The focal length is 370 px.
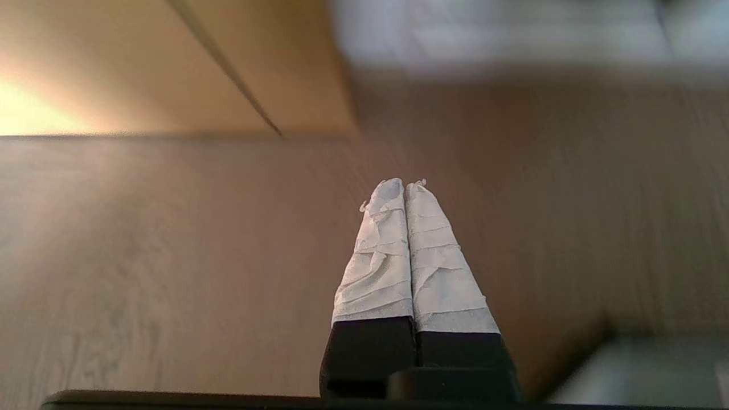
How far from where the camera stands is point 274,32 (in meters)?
0.452

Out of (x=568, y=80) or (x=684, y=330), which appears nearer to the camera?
(x=684, y=330)

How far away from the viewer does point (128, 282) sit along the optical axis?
2.379ft

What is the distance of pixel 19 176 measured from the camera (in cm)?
78.8

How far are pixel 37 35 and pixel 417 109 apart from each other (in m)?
0.601

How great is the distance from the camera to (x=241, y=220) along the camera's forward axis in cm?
73.6

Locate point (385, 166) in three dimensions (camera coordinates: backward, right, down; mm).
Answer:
(-743, 40, -86)

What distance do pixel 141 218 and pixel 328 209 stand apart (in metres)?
0.382

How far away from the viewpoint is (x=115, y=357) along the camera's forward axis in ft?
2.291

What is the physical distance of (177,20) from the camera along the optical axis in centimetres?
43.6

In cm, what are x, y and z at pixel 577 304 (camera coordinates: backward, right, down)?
(-66.5, 38.2, 17.0)

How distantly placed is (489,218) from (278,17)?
19.64 inches

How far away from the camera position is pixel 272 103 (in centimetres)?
62.8

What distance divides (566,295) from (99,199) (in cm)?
93.4

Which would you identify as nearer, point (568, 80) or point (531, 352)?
point (531, 352)

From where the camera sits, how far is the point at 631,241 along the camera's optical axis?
68.2 centimetres

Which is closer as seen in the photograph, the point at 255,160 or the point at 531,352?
the point at 531,352

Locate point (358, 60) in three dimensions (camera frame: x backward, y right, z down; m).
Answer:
(-0.708, -0.013, -0.285)

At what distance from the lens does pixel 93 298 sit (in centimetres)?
72.4

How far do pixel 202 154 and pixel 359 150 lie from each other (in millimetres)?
326

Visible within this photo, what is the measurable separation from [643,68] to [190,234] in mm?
953
